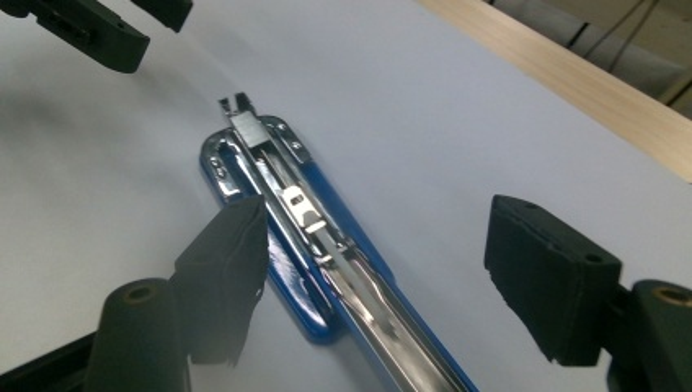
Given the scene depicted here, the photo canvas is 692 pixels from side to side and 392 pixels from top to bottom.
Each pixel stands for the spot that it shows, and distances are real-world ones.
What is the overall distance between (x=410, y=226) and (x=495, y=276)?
10.2 centimetres

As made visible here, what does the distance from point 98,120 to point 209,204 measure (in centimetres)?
10.6

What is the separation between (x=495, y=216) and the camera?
0.09m

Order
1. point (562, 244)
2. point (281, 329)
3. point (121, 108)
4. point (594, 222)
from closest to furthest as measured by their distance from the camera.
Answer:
point (562, 244), point (281, 329), point (594, 222), point (121, 108)

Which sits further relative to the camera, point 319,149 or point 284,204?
point 319,149

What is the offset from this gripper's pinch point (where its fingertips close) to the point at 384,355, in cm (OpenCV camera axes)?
(0.5, 5.1, 1.6)

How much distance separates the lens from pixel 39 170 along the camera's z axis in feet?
0.67

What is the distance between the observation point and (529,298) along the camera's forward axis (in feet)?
0.27

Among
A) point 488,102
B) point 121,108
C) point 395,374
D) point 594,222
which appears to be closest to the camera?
point 395,374

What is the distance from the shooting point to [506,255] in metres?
0.09

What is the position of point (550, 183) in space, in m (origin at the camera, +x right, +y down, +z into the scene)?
(0.127, -0.007, 0.218)

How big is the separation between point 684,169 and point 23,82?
0.48 meters

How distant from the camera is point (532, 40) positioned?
0.35 meters

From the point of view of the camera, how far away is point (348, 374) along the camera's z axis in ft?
0.50

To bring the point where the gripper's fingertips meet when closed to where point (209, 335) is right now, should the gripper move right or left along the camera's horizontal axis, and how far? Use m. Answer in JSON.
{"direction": "left", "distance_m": 0.035}

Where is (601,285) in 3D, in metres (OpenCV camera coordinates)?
(0.049, 0.017, 0.067)

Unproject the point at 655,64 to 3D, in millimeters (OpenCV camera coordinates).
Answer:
(1124, -476, 1280)

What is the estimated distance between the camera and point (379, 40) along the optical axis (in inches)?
11.66

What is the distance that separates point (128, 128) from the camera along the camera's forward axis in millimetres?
226

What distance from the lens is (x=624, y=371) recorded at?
65 millimetres

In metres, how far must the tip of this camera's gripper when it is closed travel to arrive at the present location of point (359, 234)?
0.07

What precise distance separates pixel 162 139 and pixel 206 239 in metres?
0.17

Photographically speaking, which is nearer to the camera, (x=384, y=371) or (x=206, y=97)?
(x=384, y=371)

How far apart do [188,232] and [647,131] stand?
0.34 m

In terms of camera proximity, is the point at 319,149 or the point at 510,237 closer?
the point at 510,237

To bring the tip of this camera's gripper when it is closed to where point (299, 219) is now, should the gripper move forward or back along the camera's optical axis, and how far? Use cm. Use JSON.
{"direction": "forward", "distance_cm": 4.9}
